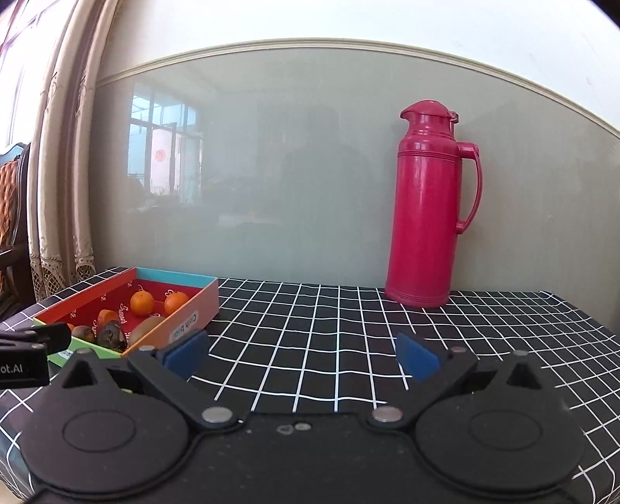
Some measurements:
Depth of the box at <186, 314> from the viewer? Reply in plain English.
I'd say 33.1 cm.
The point at <269, 69> from the black-and-white checked cloth at <329, 330>, distance? Reply in plain English.
approx 56.0 cm
How far into the scene is the black-and-white checked cloth at <329, 330>, counting from the camera? Reply in plain English.
Maybe 41.3 cm.
Can you measure the point at <279, 44> to the point at <177, 419>? Reply in plain English.
Around 71.2 cm, point to point.
The box at <186, 314> and the point at <425, 117>: distance? Reply in plain English.
I'd say 50.8 cm.
please estimate depth for the point at <200, 65>
Reply in plain English.
The depth is 54.9 cm.
From the camera, how far is the point at <425, 117>? Reply in plain English.
Looks like 44.7 cm.
